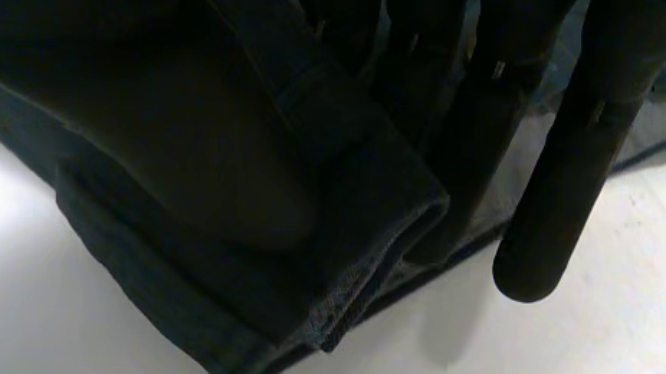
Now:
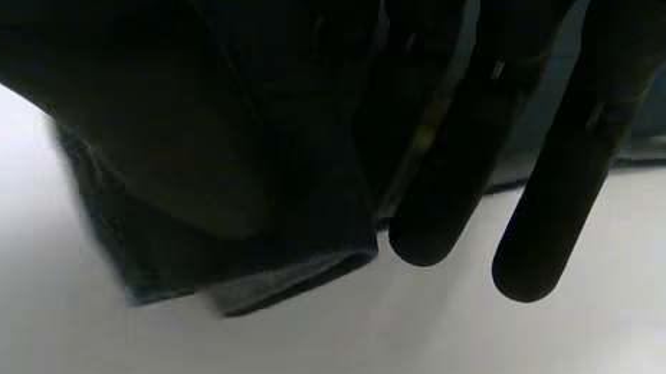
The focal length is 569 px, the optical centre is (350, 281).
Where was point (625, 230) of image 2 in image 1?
[624, 296]
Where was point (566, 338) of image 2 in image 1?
out of view
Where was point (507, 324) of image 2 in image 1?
out of view
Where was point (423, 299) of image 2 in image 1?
out of view
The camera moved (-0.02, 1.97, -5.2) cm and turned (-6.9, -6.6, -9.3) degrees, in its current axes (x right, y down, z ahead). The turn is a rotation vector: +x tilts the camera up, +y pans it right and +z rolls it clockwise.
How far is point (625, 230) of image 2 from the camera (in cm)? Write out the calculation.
Match in image 1: (624, 296)
Lens distortion: small
Without the rotation = (624, 296) rotated by (6.9, 6.6, 9.3) degrees = (709, 279)
Parallax in x = 709 − 625 = 84 px
Pixels from centre = 709 − 350 = 359 px
Depth = (focal length × move right − pixels from centre × move ahead) ÷ parallax = (569 × (-0.02) − 359 × (-5.2)) ÷ 84 = (-11.38 − (-1866.8)) ÷ 84 = 1855.42 ÷ 84 = 22.1 cm
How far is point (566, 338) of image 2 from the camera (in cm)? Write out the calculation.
Match in image 1: out of view, so can't triangulate
Estimated depth ≈ 20.3 cm
